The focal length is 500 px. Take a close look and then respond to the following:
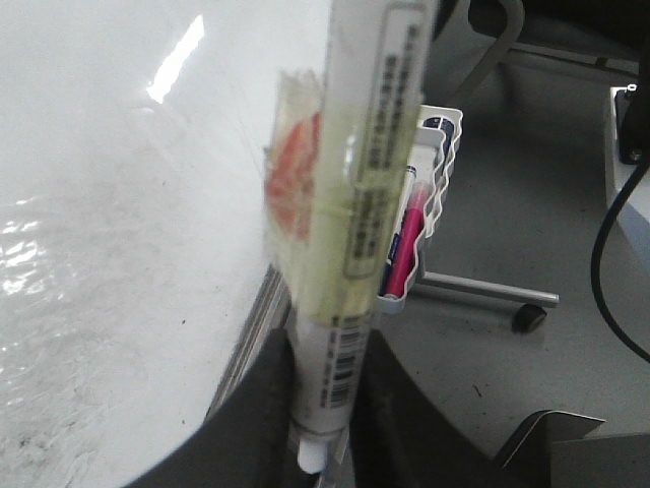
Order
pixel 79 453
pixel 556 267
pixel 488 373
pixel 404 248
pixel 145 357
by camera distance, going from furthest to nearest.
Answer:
pixel 556 267
pixel 488 373
pixel 404 248
pixel 145 357
pixel 79 453

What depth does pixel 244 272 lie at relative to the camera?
0.26 m

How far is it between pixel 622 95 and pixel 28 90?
0.44 meters

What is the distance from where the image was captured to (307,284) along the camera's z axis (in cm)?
8.9

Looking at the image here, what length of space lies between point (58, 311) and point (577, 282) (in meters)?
1.18

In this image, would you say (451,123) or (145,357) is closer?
(145,357)

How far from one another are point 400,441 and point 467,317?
3.730 feet

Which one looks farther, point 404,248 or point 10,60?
point 404,248

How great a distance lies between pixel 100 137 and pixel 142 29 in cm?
6.6

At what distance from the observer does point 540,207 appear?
1.28 metres

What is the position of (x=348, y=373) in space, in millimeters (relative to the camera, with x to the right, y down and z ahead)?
(4, 29, 96)

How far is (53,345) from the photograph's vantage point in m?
0.20

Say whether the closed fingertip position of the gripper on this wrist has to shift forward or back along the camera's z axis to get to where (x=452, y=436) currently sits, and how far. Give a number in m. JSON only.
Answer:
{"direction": "back", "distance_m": 0.042}

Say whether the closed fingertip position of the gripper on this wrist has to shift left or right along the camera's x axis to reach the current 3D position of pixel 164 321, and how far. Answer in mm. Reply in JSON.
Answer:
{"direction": "left", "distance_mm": 73}

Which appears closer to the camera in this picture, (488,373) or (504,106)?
(488,373)

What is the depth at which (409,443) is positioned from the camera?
7.1 cm

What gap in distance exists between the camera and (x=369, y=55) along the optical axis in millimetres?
69

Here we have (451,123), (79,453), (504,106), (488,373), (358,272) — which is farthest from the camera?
(504,106)

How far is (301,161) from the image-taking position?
91mm

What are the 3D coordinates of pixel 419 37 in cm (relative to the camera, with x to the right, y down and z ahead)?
(1.3, -2.5, 6.8)

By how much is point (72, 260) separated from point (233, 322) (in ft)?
0.26

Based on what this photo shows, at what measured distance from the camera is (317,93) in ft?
0.30

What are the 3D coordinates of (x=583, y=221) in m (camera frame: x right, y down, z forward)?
(0.635, -0.006, 1.243)

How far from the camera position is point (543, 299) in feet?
3.63

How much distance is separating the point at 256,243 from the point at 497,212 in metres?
1.12

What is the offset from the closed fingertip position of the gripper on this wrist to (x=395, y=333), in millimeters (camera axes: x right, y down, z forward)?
(161, 221, 1037)

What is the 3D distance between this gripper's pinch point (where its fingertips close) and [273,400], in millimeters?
36
